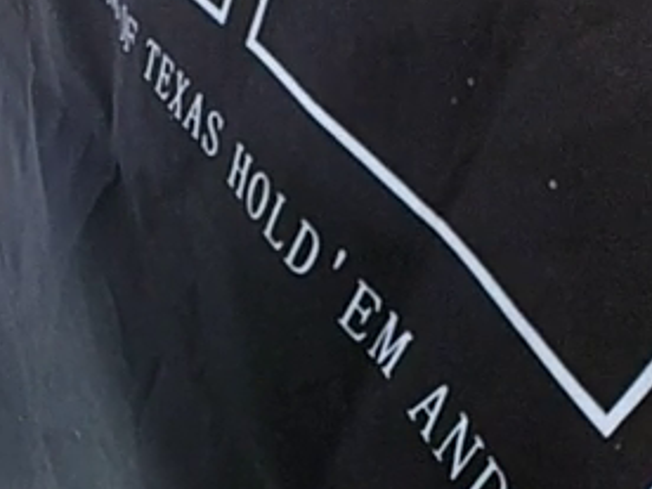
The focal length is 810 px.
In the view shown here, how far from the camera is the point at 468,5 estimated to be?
7.8 cm

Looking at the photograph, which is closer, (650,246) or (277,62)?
(650,246)

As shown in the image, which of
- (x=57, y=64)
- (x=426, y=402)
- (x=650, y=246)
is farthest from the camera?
(x=57, y=64)

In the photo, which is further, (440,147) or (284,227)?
(284,227)

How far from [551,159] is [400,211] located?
2.2 centimetres

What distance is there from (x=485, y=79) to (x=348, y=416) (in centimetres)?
4.5

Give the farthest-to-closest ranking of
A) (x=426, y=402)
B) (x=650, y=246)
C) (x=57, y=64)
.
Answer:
(x=57, y=64), (x=426, y=402), (x=650, y=246)

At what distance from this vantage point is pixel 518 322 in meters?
0.076

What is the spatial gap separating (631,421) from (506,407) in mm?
15

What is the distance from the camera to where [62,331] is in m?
0.186

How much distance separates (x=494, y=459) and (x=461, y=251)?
2.1 centimetres

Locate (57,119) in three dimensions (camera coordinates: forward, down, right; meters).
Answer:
(0.182, -0.030, -0.062)

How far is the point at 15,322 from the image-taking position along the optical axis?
22.4 cm

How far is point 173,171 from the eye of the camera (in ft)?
0.436

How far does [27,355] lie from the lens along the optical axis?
21.8 centimetres

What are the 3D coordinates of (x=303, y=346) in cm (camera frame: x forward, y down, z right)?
(10.6, 1.3, -0.3)

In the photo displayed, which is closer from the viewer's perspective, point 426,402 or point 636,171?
point 636,171

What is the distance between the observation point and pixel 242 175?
11.5 centimetres

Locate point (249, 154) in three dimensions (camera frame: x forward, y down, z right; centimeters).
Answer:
(11.3, -1.3, -1.1)

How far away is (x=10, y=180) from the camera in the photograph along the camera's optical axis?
217 mm

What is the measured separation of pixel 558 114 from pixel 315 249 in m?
0.041

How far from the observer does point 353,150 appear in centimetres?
9.4

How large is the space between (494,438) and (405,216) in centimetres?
2.6
